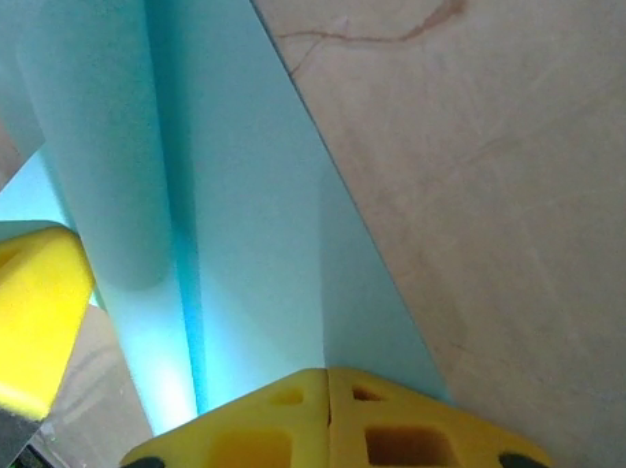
Question: Which direction, up or down in its own view, must the hand go to point right at the paper seen at (233,251)?
Answer: up

Question: How far do I shift left or right to line up with the paper seen at (233,251) (centimeters)?
Answer: left 1.7 cm

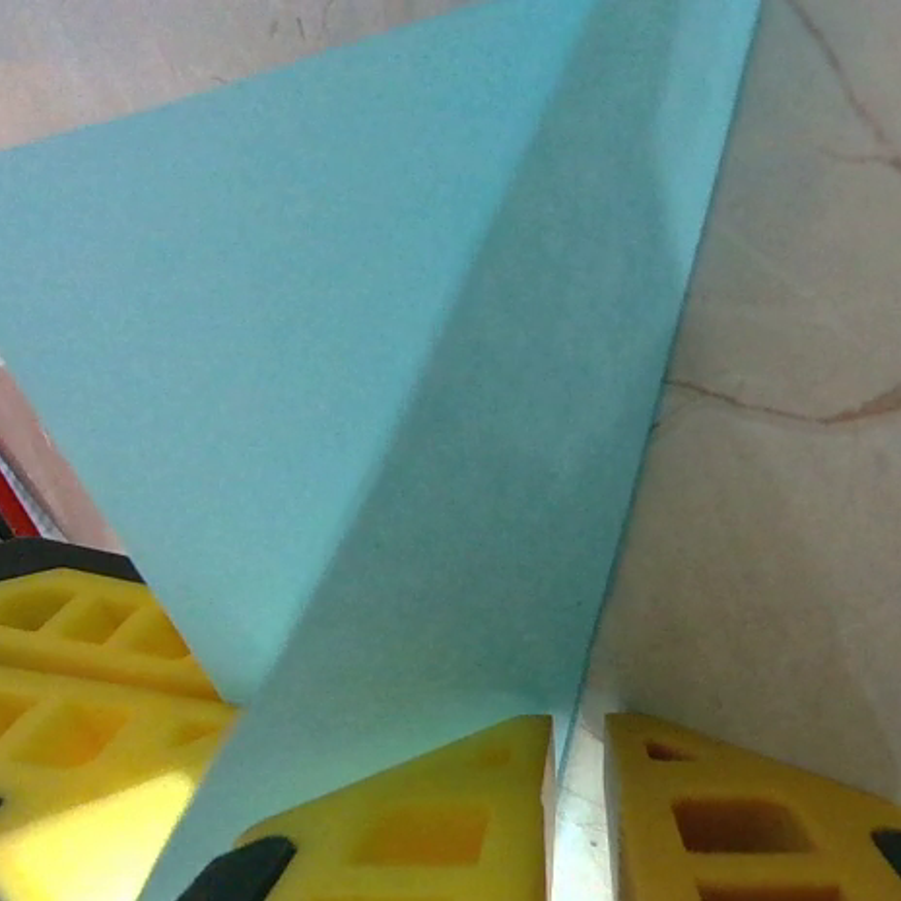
Question: Which direction, up or down in its own view, must the hand go to point right at the paper plane seen at (344,389)?
Answer: up

Question: How far do I shift left or right to line up with the paper plane seen at (344,389) (centimeters)?
Answer: left 2.2 cm

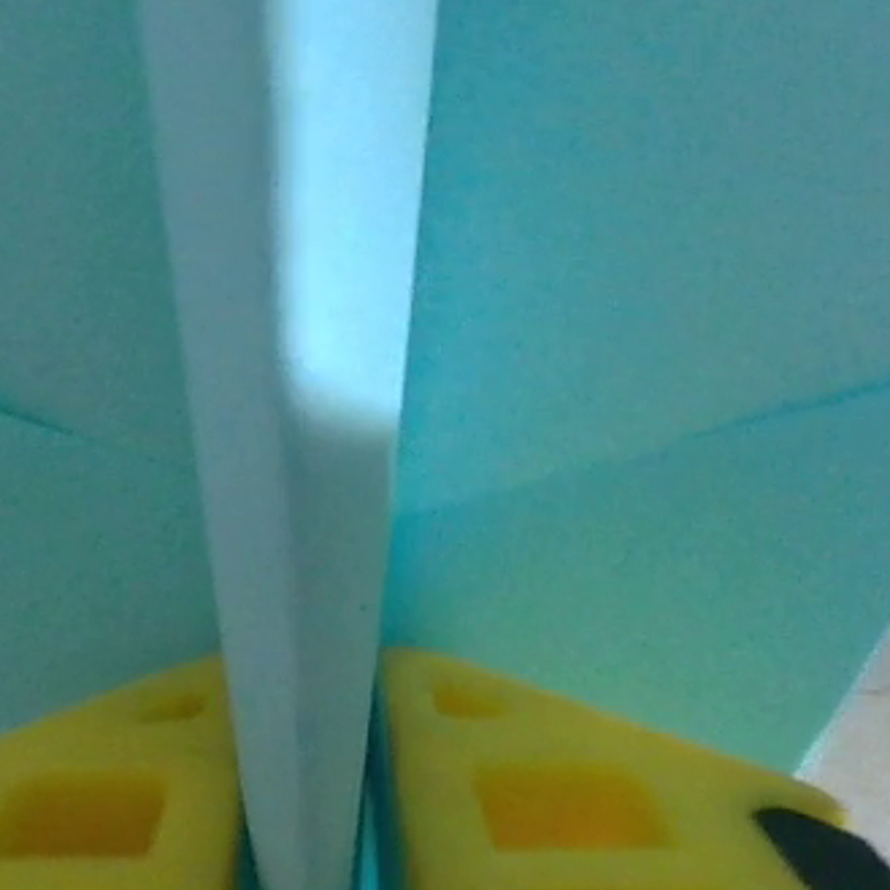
Question: Which direction, up or down in its own view, must the hand go to point right at the paper plane seen at (677,193)?
Answer: up

Question: How far do I shift left or right to line up with the paper plane seen at (677,193) (centimeters)?
Answer: right 3.0 cm

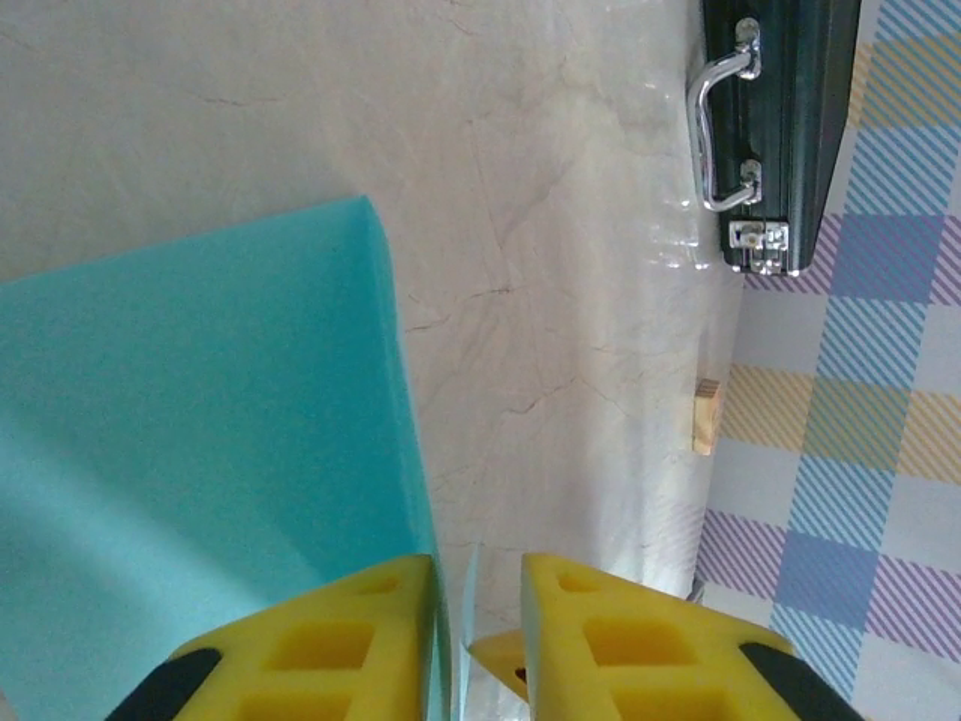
Question: Which direction, up or down in its own view, must the hand go to point right at the black case seen at (772,120)?
Answer: up

Question: How far do I shift left or right to line up with the black case seen at (772,120) (centimeters)?
Answer: right 18.9 cm

